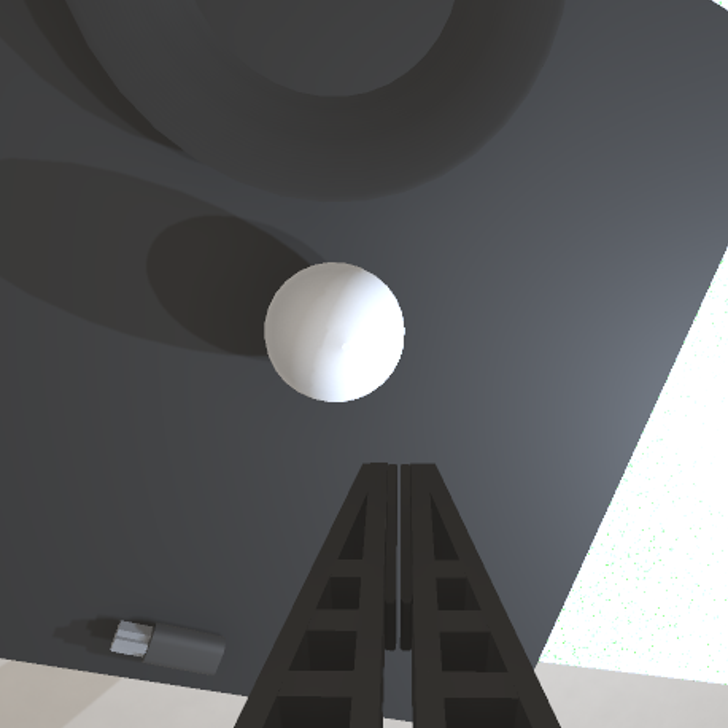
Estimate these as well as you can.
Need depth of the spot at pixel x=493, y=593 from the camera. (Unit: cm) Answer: 9.0 centimeters
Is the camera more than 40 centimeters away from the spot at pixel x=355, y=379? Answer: no
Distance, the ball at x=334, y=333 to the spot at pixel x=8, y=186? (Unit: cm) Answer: 14.0 centimeters
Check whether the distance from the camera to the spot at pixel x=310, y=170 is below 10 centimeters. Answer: no
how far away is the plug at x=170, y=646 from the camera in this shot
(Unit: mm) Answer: 299 millimeters
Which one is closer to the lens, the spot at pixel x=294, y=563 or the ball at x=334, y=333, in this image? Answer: the ball at x=334, y=333
